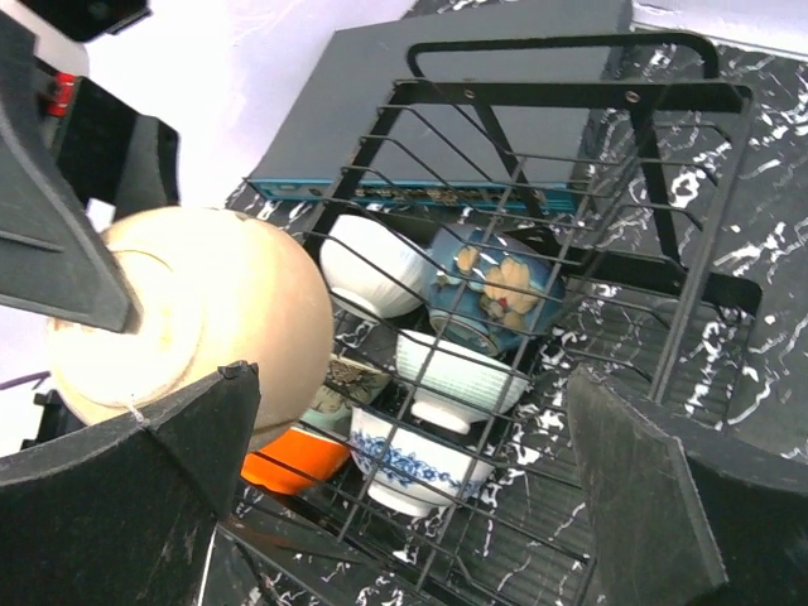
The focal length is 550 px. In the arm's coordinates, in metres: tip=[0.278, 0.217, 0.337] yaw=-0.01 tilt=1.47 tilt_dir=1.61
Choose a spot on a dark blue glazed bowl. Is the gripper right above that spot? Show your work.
Dark blue glazed bowl: pixel (494, 314)
Going straight down, the gripper lands at: (607, 555)
Gap right in the image ≈ -0.039 m
Gap up in the image ≈ 0.155 m
Image right, in the arm's axes = (cos(yaw), sin(yaw)) = (cos(-0.01), sin(-0.01)) = (1.000, -0.010)
Image up, in the arm's axes = (-sin(yaw), cos(yaw)) = (0.010, 1.000)
Move = gap right × image right + gap up × image up = -0.039 × (1.000, -0.010) + 0.155 × (0.010, 1.000) = (-0.037, 0.155) m
Goal = tip + move = (0.278, 0.217) + (-0.037, 0.155) = (0.241, 0.372) m
Distance to move = √((-0.037)² + 0.155²) = 0.159 m
Lined up (within 0.02 m)? 0.159 ≥ 0.02, so no
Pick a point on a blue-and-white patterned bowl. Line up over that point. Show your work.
Blue-and-white patterned bowl: pixel (423, 461)
Going straight down, the gripper lands at: (607, 555)
Gap right in the image ≈ -0.098 m
Gap up in the image ≈ 0.053 m
Image right, in the arm's axes = (cos(yaw), sin(yaw)) = (cos(-0.01), sin(-0.01)) = (1.000, -0.010)
Image up, in the arm's axes = (-sin(yaw), cos(yaw)) = (0.010, 1.000)
Move = gap right × image right + gap up × image up = -0.098 × (1.000, -0.010) + 0.053 × (0.010, 1.000) = (-0.097, 0.054) m
Goal = tip + move = (0.278, 0.217) + (-0.097, 0.054) = (0.181, 0.271) m
Distance to move = √((-0.097)² + 0.054²) = 0.111 m
Lined up before moving (within 0.02 m)? 0.111 ≥ 0.02, so no
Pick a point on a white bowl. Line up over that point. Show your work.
White bowl: pixel (465, 378)
Going straight down, the gripper lands at: (607, 555)
Gap right in the image ≈ -0.064 m
Gap up in the image ≈ 0.108 m
Image right, in the arm's axes = (cos(yaw), sin(yaw)) = (cos(-0.01), sin(-0.01)) = (1.000, -0.010)
Image up, in the arm's axes = (-sin(yaw), cos(yaw)) = (0.010, 1.000)
Move = gap right × image right + gap up × image up = -0.064 × (1.000, -0.010) + 0.108 × (0.010, 1.000) = (-0.063, 0.109) m
Goal = tip + move = (0.278, 0.217) + (-0.063, 0.109) = (0.215, 0.326) m
Distance to move = √((-0.063)² + 0.109²) = 0.126 m
Lined up before moving (within 0.02 m)? 0.126 ≥ 0.02, so no
